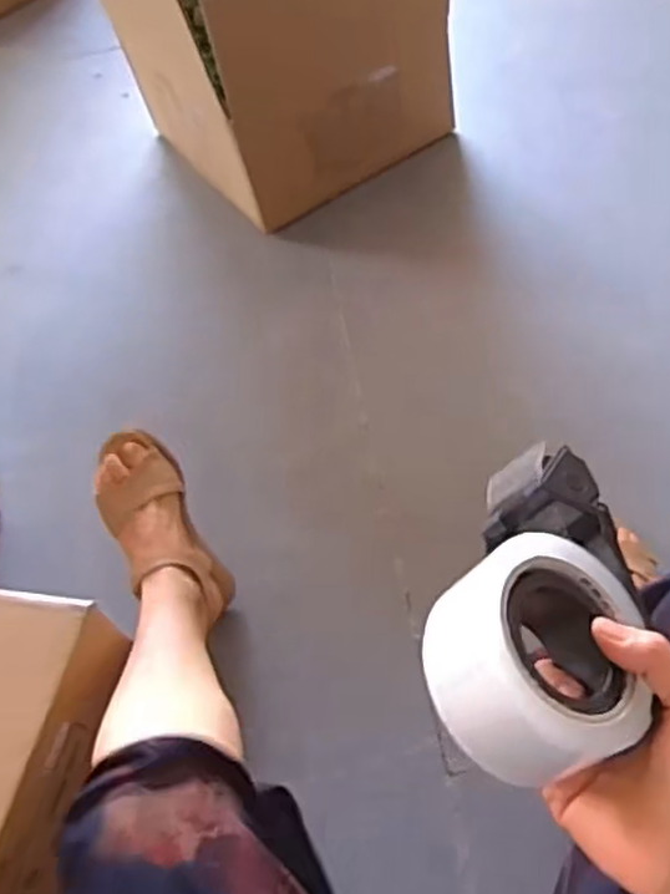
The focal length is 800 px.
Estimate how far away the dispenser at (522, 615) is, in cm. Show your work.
Edge pixels: (537, 443), (535, 789)
Physical size ≈ 18.4 cm
Size in pixels = sqrt((537 - 535)^2 + (789 - 443)^2) = 346 px
Depth = focal length * physical size / size in pixels = 800 * 18.4 / 346 = 42.5 cm
